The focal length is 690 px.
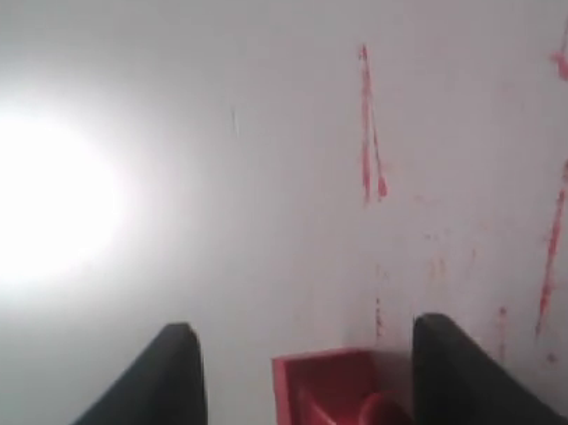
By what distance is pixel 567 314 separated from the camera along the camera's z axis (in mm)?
139

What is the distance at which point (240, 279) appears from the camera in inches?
7.98

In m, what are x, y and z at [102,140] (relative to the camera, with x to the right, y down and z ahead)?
(-0.067, -0.027, 0.256)

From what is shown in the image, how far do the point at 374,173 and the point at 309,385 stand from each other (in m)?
0.055

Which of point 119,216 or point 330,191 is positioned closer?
point 330,191

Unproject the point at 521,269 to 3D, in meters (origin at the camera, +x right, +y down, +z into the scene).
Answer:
(0.050, 0.012, 0.145)

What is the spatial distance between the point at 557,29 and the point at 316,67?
0.213 feet

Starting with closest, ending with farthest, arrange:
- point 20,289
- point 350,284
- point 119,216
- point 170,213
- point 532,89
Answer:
point 532,89 < point 350,284 < point 170,213 < point 119,216 < point 20,289

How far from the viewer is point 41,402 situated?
0.908ft

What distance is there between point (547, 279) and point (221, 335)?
3.98 inches

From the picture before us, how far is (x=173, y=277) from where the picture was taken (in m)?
0.224

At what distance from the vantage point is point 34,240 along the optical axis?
28.7cm

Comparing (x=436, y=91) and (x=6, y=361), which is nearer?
(x=436, y=91)

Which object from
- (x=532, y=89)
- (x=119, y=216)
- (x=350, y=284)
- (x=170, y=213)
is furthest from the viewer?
(x=119, y=216)

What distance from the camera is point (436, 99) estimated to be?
0.161m

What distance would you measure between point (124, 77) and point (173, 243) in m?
0.067

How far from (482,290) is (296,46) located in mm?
85

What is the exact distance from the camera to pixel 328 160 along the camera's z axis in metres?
0.182

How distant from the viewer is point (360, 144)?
0.573 feet

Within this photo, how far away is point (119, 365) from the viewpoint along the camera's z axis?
0.242 meters

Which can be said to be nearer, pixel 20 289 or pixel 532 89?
pixel 532 89

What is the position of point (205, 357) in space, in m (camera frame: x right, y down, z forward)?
(-0.024, 0.045, 0.212)

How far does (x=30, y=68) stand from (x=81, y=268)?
0.095 m
